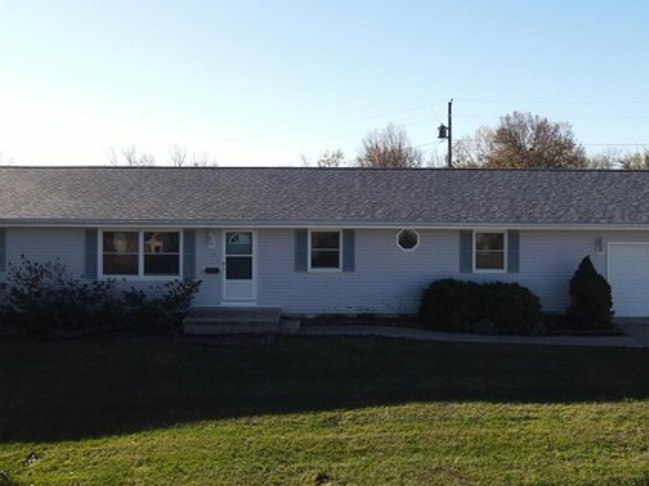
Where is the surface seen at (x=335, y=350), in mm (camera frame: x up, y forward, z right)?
(-1987, 13016, 203)

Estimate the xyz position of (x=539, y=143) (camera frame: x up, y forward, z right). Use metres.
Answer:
(6.92, 47.24, 14.89)

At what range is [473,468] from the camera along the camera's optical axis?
7.73m

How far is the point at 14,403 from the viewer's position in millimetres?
10547

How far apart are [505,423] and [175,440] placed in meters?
4.20

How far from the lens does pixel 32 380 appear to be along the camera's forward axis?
460 inches

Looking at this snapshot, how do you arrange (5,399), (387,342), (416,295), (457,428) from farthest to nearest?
(416,295)
(387,342)
(5,399)
(457,428)

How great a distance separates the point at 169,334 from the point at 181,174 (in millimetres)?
6302

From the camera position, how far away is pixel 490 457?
26.3ft

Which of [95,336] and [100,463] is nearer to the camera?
[100,463]

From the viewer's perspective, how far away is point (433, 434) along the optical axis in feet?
28.7

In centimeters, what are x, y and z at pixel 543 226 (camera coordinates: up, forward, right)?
(39, 1557, 497)

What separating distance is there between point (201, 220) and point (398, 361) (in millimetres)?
5914

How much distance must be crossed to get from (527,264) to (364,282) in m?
3.84

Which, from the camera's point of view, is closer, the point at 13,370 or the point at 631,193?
the point at 13,370

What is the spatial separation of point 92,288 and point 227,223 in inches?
135

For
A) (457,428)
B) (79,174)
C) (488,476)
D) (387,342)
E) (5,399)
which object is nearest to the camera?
(488,476)

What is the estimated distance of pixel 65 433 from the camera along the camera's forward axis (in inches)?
368

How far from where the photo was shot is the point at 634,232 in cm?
1604

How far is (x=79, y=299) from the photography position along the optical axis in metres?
15.4

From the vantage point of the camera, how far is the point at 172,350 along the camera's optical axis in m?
13.3

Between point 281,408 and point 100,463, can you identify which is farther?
point 281,408

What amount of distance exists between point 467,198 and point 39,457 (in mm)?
11734
